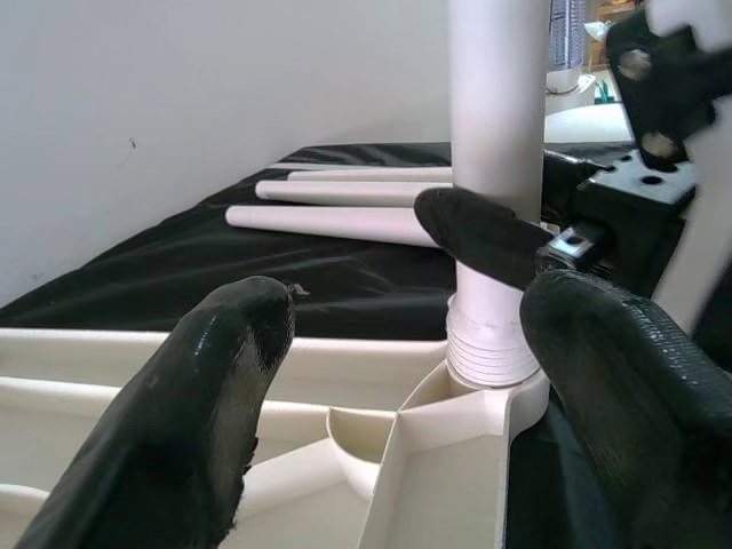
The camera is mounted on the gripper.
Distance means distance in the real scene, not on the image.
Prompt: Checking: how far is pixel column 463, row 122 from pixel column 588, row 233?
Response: 63 mm

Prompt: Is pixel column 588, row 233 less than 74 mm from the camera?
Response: nope

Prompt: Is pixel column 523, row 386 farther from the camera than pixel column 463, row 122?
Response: yep

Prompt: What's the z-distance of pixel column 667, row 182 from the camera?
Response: 135 mm

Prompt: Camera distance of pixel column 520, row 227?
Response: 153 mm

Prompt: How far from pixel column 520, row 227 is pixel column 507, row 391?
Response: 100 mm

